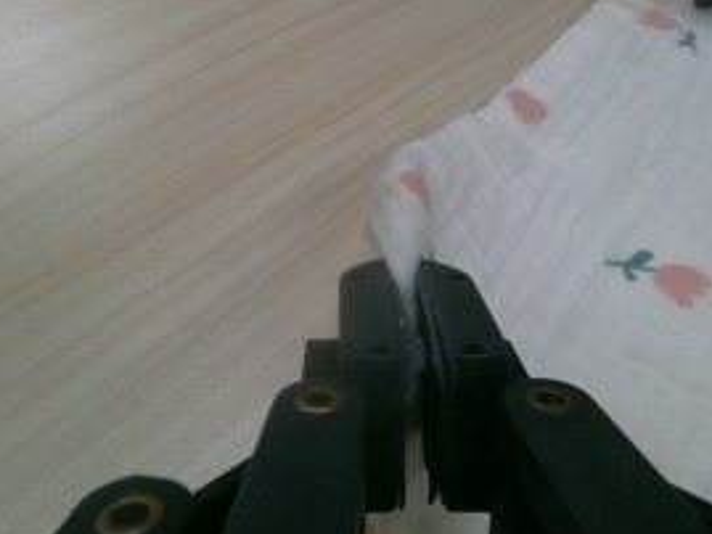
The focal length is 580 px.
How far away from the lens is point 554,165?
0.18 metres

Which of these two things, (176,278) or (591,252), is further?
(591,252)

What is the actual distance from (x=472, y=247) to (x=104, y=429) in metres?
0.10

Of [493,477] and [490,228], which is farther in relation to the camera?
[490,228]

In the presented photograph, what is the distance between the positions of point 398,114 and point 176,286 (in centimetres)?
9.0

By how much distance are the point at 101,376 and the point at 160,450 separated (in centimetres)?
2.1

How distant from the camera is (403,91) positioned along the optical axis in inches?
7.41

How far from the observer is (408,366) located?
0.294 ft

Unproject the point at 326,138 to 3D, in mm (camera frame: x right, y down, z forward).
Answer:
(-9, -38, 170)

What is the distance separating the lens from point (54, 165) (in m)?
0.15

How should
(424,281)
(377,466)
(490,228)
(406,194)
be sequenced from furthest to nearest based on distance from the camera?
1. (490,228)
2. (406,194)
3. (424,281)
4. (377,466)

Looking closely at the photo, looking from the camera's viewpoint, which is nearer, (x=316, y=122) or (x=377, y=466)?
(x=377, y=466)

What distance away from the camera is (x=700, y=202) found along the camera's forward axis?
0.18 m

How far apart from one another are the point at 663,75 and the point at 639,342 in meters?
0.12

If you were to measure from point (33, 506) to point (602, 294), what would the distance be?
142mm

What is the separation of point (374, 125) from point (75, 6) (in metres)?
0.10

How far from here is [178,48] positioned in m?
0.18

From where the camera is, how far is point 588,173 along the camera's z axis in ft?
0.59

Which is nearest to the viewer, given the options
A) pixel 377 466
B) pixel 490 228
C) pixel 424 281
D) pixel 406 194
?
pixel 377 466

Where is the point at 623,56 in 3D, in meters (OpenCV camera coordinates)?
(0.102, -0.080, 0.220)

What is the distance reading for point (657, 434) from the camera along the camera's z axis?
0.14m

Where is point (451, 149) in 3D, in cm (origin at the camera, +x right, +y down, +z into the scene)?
(2.8, -3.4, 16.8)

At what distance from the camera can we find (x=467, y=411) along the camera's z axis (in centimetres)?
7.6
